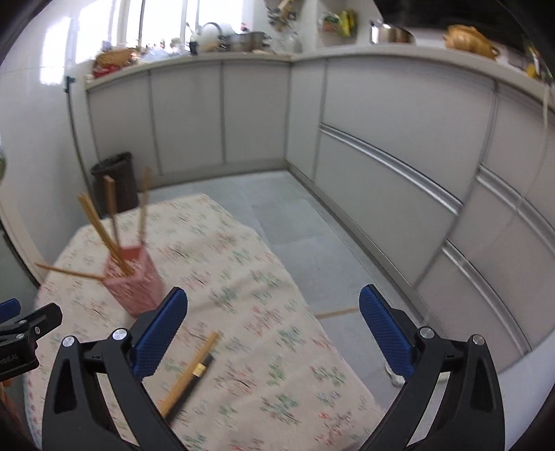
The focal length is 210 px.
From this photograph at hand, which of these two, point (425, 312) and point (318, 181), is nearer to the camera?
point (425, 312)

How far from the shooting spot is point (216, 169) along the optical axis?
1.27 metres

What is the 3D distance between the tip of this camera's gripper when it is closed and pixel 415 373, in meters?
0.10

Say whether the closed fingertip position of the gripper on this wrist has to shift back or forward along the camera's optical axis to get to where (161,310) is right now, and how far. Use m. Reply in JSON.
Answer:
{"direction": "back", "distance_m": 0.046}

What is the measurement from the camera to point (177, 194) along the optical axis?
1139 mm

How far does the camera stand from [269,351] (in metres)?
0.27

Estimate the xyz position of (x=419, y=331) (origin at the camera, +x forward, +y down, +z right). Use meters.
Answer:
(0.062, 0.040, 0.057)

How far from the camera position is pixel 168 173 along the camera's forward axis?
1168 millimetres

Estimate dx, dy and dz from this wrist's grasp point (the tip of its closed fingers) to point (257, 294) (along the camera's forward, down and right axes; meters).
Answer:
(0.223, 0.073, -0.028)

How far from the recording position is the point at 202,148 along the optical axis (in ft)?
3.79

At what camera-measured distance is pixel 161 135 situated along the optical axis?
101.0cm

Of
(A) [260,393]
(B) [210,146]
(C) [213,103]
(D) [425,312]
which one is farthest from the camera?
(B) [210,146]

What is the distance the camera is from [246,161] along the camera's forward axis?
1.31 m

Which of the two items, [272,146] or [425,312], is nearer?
[425,312]

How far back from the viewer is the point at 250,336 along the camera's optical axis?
0.957 feet

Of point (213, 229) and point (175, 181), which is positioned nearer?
point (213, 229)

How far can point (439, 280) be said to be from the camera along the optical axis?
46.0 cm

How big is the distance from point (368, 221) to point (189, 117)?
1.05 metres

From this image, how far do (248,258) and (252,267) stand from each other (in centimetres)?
2.8

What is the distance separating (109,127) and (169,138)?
0.40 meters

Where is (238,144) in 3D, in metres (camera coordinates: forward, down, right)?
(1.220, -0.516, -0.212)

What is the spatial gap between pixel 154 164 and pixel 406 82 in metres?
1.29

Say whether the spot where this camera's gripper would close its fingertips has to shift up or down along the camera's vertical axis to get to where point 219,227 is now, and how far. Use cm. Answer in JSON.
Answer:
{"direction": "up", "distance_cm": 4.2}

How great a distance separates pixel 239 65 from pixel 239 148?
0.52 m

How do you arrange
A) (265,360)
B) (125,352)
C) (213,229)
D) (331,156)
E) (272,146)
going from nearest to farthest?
(125,352)
(265,360)
(213,229)
(331,156)
(272,146)

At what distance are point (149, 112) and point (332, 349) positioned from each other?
128.5 cm

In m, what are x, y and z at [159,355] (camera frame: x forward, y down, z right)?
(0.071, 0.054, -0.049)
